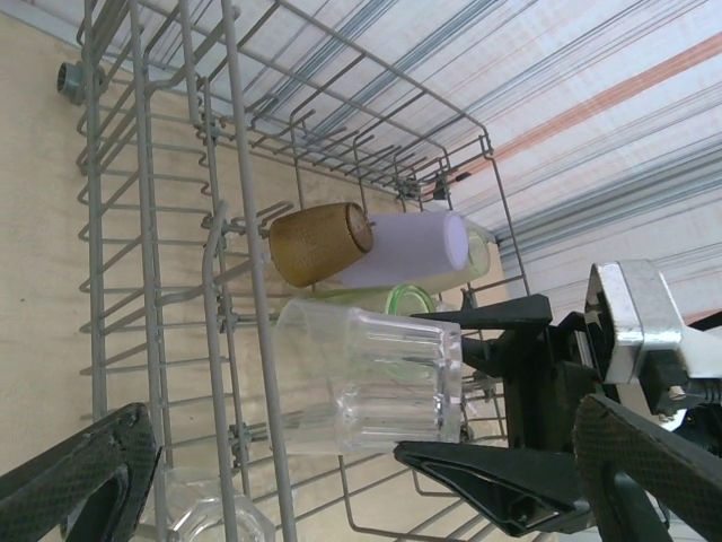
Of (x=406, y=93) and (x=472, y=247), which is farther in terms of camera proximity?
(x=406, y=93)

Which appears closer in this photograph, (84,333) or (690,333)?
(690,333)

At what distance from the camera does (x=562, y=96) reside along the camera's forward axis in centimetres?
59.3

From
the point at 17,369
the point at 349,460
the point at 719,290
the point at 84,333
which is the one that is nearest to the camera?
the point at 17,369

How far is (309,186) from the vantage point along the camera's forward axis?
0.569 metres

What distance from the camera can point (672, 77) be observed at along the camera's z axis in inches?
22.63

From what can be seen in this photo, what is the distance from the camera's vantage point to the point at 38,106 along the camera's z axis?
0.358m

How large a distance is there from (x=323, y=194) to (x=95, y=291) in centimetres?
35.0

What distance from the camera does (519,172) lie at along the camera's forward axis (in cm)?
76.8

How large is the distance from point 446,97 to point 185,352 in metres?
0.445

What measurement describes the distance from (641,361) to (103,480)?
18.3cm

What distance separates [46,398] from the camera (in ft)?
0.997

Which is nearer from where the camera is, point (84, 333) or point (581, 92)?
point (84, 333)

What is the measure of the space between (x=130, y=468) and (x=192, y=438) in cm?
30.9

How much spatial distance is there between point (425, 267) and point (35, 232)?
1.092 ft

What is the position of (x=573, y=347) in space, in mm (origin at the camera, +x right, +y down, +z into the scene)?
(113, 41, 228)

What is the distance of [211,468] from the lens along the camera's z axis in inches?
14.47

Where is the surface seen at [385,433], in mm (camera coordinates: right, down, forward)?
(13, 76, 204)

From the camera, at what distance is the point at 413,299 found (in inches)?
13.85

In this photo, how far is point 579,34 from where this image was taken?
0.499 metres

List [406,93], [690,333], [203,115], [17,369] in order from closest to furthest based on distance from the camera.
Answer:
[690,333] → [17,369] → [203,115] → [406,93]

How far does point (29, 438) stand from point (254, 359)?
7.34 inches

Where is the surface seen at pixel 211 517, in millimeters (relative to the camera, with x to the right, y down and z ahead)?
(-78, 133, 233)
